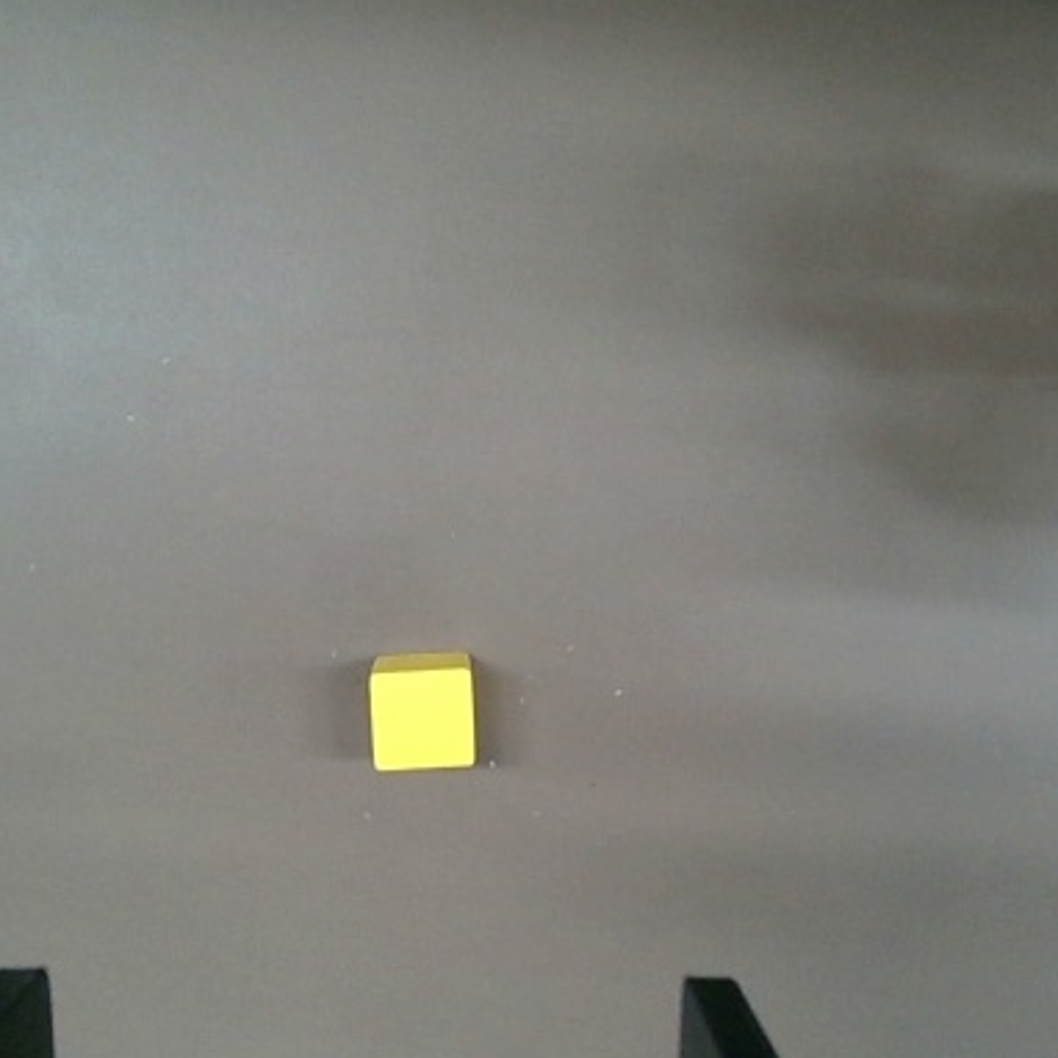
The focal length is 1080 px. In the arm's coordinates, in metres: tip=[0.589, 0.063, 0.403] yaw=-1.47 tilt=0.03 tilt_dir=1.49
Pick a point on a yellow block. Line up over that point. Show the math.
Yellow block: pixel (419, 693)
Where the gripper would land: (442, 641)
Error right in the image ≈ -0.010 m
Error up in the image ≈ -0.019 m
Image right, in the arm's axes = (cos(yaw), sin(yaw)) = (cos(-1.47), sin(-1.47)) = (0.101, -0.995)
Image up, in the arm's axes = (-sin(yaw), cos(yaw)) = (0.995, 0.101)
Move = error right · image right + error up · image up = -0.010 · (0.101, -0.995) + (-0.019) · (0.995, 0.101) = (-0.020, 0.008) m
Target = tip + move = (0.589, 0.063) + (-0.020, 0.008) = (0.569, 0.071) m
Length of the move = √((-0.020)² + 0.008²) = 0.022 m
Lined up before the move (within 0.02 m)? 0.022 ≥ 0.02, so no
